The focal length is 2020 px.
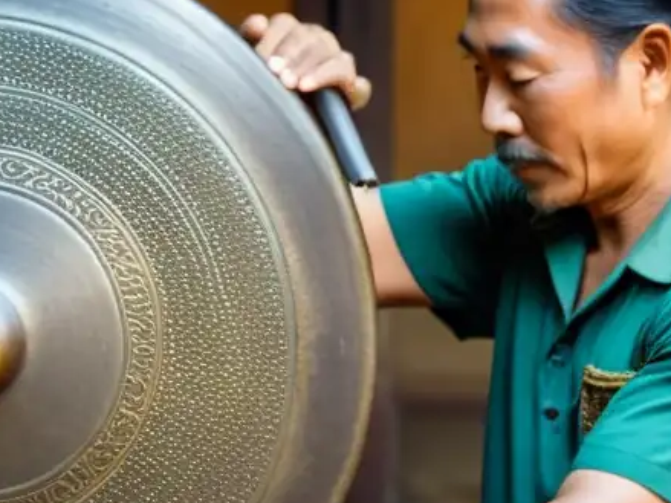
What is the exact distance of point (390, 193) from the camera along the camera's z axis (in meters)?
2.42

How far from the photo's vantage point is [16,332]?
184 cm

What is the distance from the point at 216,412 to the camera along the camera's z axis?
6.19 ft

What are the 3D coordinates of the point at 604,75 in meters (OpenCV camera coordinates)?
(0.27, -0.18, 2.08)

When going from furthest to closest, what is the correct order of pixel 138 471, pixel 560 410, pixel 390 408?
pixel 390 408 → pixel 560 410 → pixel 138 471

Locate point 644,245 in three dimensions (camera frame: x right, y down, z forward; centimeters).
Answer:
(32, -1, 214)

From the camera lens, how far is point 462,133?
3.60m

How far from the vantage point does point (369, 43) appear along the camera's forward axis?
3533 mm

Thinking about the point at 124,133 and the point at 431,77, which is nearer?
the point at 124,133

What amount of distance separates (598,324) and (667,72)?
28 cm

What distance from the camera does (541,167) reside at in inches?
82.9

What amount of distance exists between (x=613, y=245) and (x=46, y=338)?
2.24 feet

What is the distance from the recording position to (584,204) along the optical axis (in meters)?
2.24

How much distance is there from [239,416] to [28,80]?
1.22 ft

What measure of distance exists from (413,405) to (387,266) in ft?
4.04

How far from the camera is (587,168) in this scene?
2.11 m

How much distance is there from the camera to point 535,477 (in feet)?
7.35

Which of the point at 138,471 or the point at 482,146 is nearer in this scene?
the point at 138,471

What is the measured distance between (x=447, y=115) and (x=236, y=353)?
5.75 feet

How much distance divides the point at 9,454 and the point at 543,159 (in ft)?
2.08

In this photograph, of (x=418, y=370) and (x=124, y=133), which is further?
(x=418, y=370)

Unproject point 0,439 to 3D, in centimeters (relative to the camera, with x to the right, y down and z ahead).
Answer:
(-31, 17, 186)

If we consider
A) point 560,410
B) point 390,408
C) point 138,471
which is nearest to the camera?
point 138,471
